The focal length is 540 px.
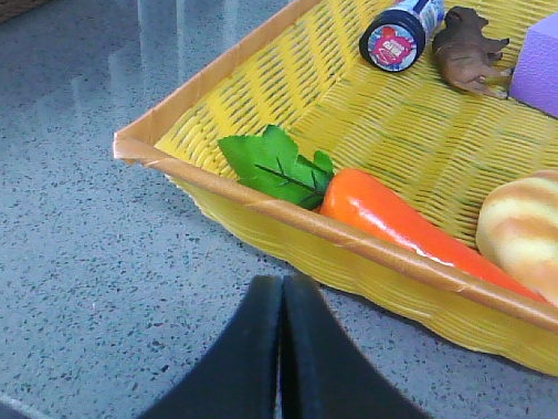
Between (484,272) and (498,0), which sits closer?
(484,272)

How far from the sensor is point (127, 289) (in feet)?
0.980

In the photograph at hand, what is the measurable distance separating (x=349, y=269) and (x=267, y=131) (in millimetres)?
87

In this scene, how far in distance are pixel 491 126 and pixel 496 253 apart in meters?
0.155

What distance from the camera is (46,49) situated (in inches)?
18.33

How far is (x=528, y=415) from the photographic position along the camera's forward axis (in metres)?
0.263

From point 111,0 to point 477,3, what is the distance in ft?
1.159

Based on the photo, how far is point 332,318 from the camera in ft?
0.302

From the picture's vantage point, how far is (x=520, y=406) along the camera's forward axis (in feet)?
0.871

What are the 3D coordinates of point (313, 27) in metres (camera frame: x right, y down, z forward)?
(0.025, -0.135, 0.398)

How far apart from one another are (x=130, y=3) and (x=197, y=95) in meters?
0.297

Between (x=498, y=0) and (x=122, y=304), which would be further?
(x=498, y=0)

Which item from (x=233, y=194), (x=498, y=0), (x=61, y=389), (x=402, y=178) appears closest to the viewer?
(x=233, y=194)

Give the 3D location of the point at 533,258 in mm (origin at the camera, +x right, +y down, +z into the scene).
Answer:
(128, 24, 276)

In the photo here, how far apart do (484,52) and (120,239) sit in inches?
12.84

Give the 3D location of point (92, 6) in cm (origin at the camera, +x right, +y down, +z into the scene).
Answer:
(-18.3, -19.9, 52.9)

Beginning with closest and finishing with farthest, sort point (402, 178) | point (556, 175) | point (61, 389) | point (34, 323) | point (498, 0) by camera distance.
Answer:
point (61, 389) < point (34, 323) < point (556, 175) < point (402, 178) < point (498, 0)

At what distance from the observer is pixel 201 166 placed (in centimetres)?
30.1

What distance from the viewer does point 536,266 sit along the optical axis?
273 mm

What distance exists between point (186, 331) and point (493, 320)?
147 millimetres

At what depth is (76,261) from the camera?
0.310 metres

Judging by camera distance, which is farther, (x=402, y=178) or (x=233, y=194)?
(x=402, y=178)

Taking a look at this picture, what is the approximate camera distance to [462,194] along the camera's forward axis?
1.177ft
